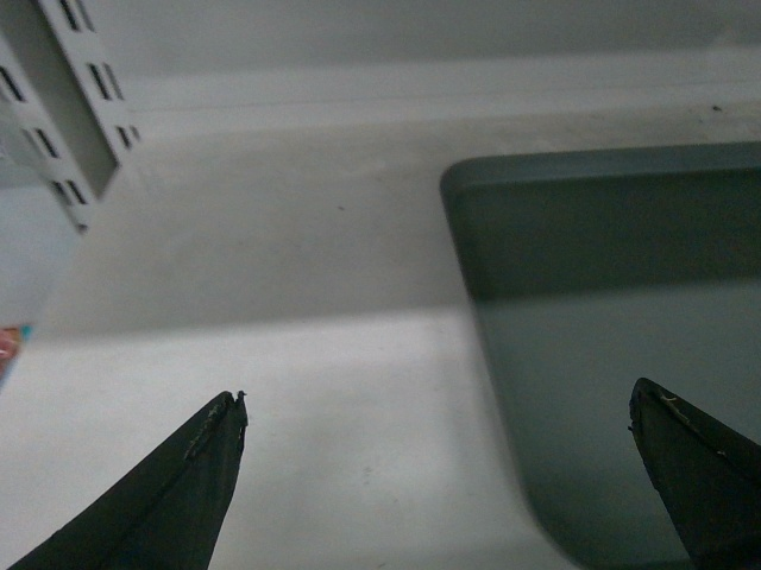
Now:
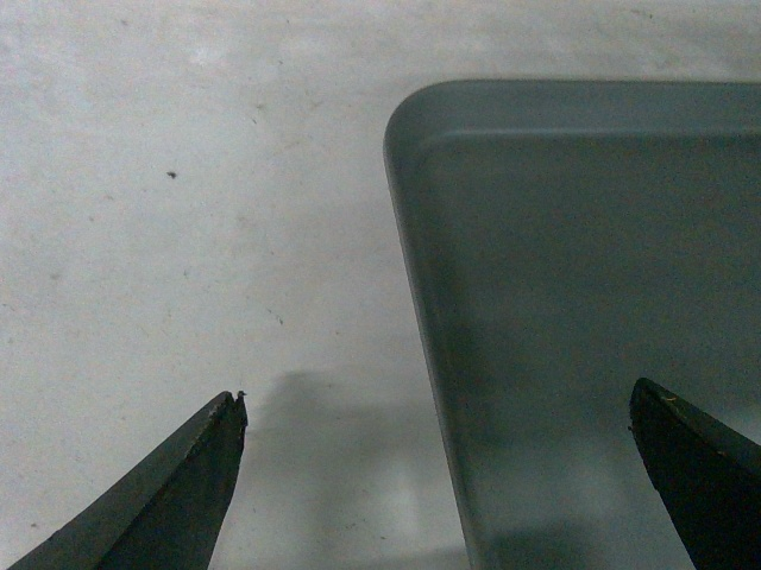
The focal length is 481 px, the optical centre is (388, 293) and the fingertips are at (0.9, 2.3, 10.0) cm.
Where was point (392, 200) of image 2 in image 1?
[446, 217]
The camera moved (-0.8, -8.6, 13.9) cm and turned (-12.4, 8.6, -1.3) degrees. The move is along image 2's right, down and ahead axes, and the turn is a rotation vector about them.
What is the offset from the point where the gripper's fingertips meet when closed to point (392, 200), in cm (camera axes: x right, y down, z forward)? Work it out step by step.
Match in image 1: (446, 217)
Lens distortion: small
Without the rotation = (446, 217) rotated by (12.4, -8.6, 1.3) degrees = (378, 106)
Parallax in y = 106 − 200 = -94 px
Pixels from centre = 106 − 293 = -187 px
Depth = (focal length × move down − pixels from centre × move ahead) / parallax = (481 × (-8.6) − (-187) × 13.9) / (-94) = (-4136.6 − (-2599.3)) / (-94) = -1537.3 / (-94) = 16.4 cm
Right of the camera = (x − centre x) × depth / focal length = (392 − 388) × 16.4 / 481 = 0.1 cm
Down from the camera = (y − centre y) × depth / focal length = (200 − 293) × 16.4 / 481 = -3.2 cm
Offset = (right, down, depth) − fingertips = (0.1, -3.2, 16.4) − (0.9, 2.3, 10.0) = (-0.8, -5.5, 6.4) cm
Would closing now pinch that exact spot? no
